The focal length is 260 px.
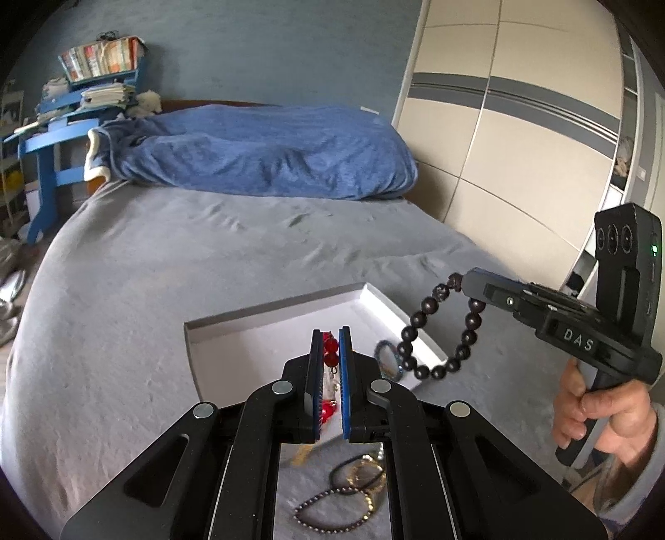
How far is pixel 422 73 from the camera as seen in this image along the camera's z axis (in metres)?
1.489

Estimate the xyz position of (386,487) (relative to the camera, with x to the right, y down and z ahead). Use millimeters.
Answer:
(52, 210, 182)

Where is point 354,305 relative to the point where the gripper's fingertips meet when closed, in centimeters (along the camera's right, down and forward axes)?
(3.6, 1.6, 29.0)

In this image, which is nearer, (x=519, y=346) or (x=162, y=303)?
(x=162, y=303)

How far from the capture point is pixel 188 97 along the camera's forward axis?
1.116m

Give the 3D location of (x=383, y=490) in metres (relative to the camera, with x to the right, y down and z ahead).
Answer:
(0.049, 0.211, 0.180)

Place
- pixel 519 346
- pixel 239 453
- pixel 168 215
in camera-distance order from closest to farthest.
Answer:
pixel 239 453, pixel 519 346, pixel 168 215

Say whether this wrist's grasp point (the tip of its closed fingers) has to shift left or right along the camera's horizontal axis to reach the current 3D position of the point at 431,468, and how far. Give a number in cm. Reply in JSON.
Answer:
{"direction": "right", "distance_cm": 2.3}

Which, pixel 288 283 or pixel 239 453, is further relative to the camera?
pixel 288 283

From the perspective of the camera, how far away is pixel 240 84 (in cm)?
122.5

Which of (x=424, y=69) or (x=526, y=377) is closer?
(x=526, y=377)

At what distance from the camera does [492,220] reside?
1262 mm

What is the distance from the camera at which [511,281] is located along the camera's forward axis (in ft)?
0.485

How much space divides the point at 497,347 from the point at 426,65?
83.69 inches

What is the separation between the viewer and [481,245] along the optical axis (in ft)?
4.430

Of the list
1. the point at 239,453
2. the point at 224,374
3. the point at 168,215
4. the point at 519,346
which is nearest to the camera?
the point at 239,453

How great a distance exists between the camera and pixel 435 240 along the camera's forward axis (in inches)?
31.52

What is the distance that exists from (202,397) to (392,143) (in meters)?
1.150

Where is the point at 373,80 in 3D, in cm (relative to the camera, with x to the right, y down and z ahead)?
(31.3, -151.6, 155.9)

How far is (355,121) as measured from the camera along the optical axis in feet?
3.493

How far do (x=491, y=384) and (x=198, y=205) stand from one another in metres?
0.814

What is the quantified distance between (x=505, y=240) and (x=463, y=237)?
0.568m

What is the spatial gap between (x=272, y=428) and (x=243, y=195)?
2.971ft

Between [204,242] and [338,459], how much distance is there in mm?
471

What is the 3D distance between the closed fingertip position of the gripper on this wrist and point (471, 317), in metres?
0.116

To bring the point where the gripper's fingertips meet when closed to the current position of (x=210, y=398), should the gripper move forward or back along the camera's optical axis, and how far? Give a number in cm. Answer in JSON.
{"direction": "forward", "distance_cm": 10.0}

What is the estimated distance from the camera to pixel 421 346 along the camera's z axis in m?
0.348
